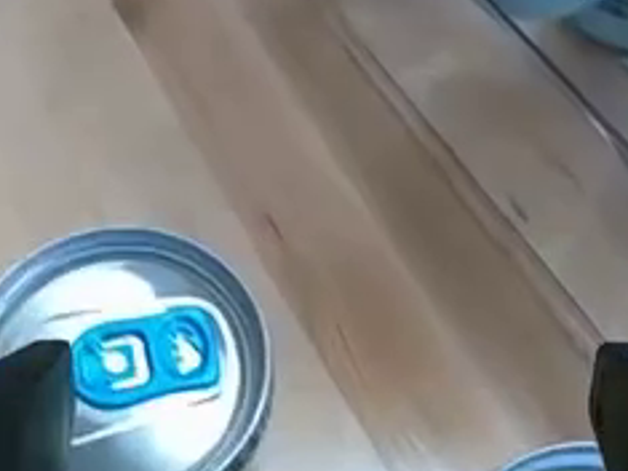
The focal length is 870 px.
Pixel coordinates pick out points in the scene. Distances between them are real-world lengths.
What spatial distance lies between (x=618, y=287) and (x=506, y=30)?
0.122 meters

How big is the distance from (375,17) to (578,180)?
0.355 feet

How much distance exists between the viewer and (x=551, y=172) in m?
0.331

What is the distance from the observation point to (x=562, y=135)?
1.118ft

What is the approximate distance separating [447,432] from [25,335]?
0.168 meters

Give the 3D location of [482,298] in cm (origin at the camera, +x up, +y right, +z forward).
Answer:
(-2.1, 5.7, 30.2)

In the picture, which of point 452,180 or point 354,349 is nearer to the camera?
point 354,349

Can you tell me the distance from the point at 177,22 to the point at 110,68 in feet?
0.118

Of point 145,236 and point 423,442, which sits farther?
point 423,442

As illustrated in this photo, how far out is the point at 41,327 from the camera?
0.142 metres

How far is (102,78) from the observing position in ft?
1.122

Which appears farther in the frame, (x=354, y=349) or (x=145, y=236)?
(x=354, y=349)

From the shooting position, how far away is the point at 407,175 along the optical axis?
1.072 feet

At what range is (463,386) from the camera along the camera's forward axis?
0.285 m

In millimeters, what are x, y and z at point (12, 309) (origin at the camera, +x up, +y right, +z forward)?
(-12, -51, 144)

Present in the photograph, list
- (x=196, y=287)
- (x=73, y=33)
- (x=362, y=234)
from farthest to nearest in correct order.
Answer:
(x=73, y=33) → (x=362, y=234) → (x=196, y=287)

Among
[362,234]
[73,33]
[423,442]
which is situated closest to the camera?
[423,442]

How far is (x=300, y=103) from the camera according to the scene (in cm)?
34.1

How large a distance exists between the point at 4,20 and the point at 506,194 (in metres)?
0.216

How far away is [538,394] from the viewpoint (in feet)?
0.935

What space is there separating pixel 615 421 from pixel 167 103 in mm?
262

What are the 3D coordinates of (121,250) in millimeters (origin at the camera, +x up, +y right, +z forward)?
(-3, -34, 152)

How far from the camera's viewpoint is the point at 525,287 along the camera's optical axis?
0.305m
